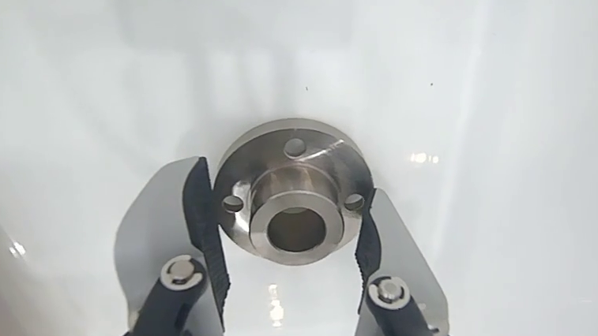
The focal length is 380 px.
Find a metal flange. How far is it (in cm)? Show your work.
Pixel: (292, 188)
Endpoints: (267, 260), (314, 122)
Apparent size = √((314 − 267)² + (260 − 122)²) = 146 px
Actual size ≈ 4.9 cm
Distance from the camera = focal length × actual size / apparent size = 380 × 4.9 / 146 = 12.8 cm
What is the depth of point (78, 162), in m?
0.128
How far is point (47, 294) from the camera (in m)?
0.160
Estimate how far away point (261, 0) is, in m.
0.104
